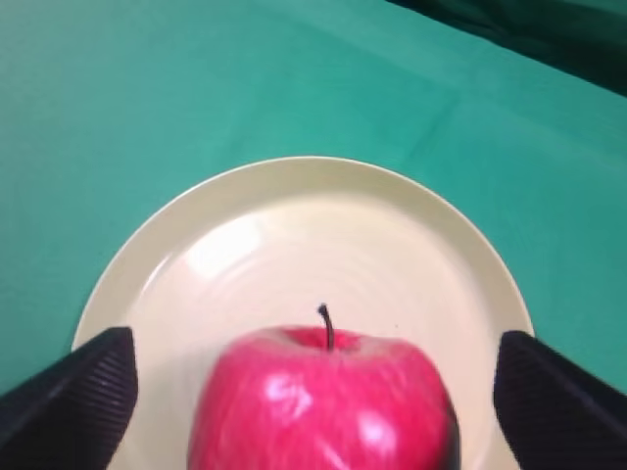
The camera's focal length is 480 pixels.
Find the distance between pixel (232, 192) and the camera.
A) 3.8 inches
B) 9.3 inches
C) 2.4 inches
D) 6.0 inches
B) 9.3 inches

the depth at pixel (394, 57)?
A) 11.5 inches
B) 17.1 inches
A) 11.5 inches

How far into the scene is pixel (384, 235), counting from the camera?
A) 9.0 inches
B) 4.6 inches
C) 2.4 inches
A) 9.0 inches

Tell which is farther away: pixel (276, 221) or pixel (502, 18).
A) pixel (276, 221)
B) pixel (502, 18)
B) pixel (502, 18)

